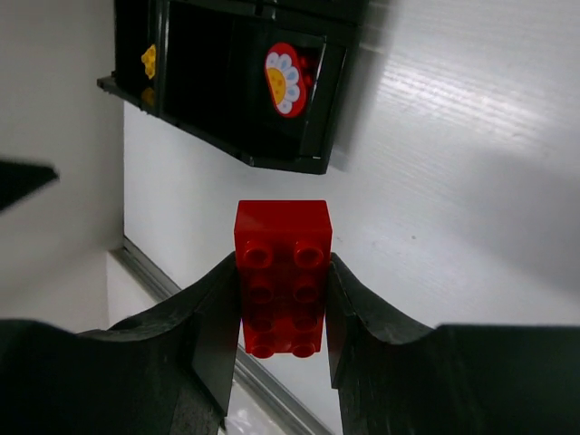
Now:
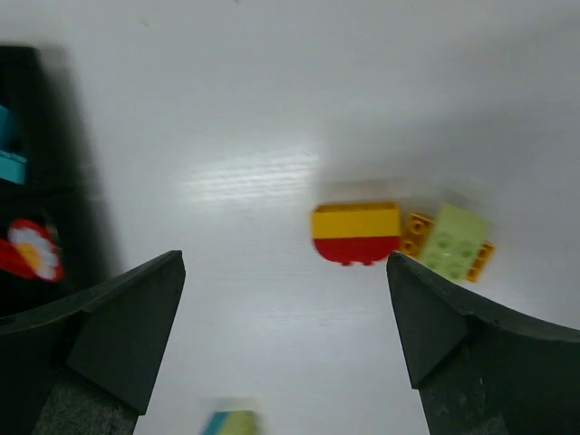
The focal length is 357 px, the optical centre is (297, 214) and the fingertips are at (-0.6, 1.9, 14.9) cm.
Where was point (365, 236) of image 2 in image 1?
out of view
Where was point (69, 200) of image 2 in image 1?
[349, 37]
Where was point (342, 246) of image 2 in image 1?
out of view
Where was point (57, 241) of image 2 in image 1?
[316, 77]
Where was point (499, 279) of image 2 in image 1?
out of view
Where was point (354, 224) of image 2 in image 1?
out of view
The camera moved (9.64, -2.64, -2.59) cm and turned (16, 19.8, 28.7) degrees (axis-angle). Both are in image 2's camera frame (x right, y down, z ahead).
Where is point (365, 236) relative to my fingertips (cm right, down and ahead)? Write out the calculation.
Match in image 1: out of view, so can't triangulate
Depth by eye ≈ 25.6 cm
Right of the camera = (x - centre x) · depth / focal length = (365 - 297) · 25.6 / 357 = 4.9 cm
Down from the camera = (y - centre y) · depth / focal length = (236 - 214) · 25.6 / 357 = 1.6 cm
Offset = (right, down, depth) - fingertips = (4.9, 1.6, 25.6) - (-0.6, 1.9, 14.9) = (5.5, -0.3, 10.7) cm
If I closed now, would that point be between the fingertips? no
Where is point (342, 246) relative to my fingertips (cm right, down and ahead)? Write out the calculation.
Match in image 1: out of view, so can't triangulate
Depth by eye ≈ 26.2 cm
Right of the camera = (x - centre x) · depth / focal length = (342 - 297) · 26.2 / 357 = 3.3 cm
Down from the camera = (y - centre y) · depth / focal length = (246 - 214) · 26.2 / 357 = 2.3 cm
Offset = (right, down, depth) - fingertips = (3.3, 2.3, 26.2) - (-0.6, 1.9, 14.9) = (3.9, 0.4, 11.3) cm
If I closed now, would that point be between the fingertips? no
